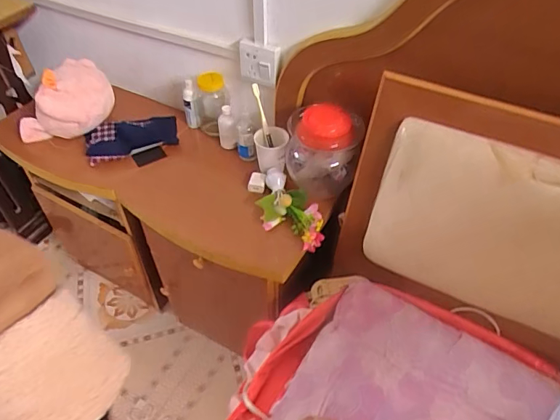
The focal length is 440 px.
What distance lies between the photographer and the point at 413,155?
0.725 m

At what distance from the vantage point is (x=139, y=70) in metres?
0.994

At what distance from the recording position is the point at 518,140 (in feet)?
2.138

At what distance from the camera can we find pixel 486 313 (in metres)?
0.791

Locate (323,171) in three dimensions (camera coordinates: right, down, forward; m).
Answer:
(0.085, -0.076, 0.867)

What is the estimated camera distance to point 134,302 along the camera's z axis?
130.9 cm

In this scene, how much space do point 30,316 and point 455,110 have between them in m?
0.607

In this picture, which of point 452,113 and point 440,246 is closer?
point 452,113

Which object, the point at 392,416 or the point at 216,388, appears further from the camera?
the point at 216,388

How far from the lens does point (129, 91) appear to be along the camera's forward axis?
3.517ft

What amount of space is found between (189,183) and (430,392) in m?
0.603

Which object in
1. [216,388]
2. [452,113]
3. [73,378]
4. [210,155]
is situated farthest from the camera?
[216,388]

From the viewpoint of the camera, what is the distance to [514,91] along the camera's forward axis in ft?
2.709

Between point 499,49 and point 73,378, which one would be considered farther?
point 499,49

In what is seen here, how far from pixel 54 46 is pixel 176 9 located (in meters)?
0.472

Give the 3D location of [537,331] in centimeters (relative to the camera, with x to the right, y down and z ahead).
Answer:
(44.3, 20.9, 76.0)

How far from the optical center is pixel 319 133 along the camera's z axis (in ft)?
2.675

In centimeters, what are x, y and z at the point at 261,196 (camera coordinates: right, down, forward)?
(-3.6, -2.7, 88.4)

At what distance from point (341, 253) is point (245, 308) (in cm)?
44.6

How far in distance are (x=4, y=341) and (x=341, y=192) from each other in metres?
0.656

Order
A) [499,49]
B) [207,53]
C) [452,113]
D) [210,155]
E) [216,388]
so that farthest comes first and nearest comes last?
[216,388], [210,155], [207,53], [499,49], [452,113]

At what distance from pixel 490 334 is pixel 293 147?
505 mm

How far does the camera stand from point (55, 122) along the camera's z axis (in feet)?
3.031
